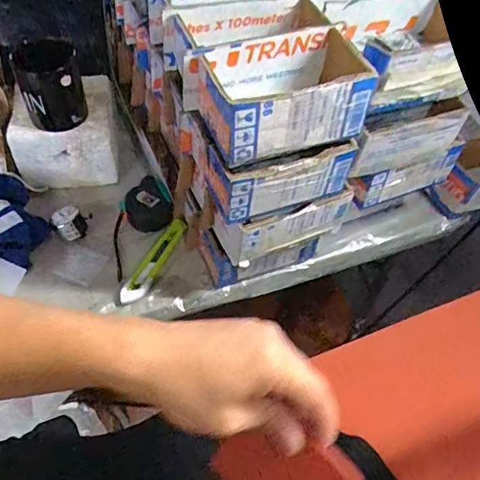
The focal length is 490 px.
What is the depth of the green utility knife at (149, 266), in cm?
70.4
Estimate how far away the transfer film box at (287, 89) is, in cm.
50.4
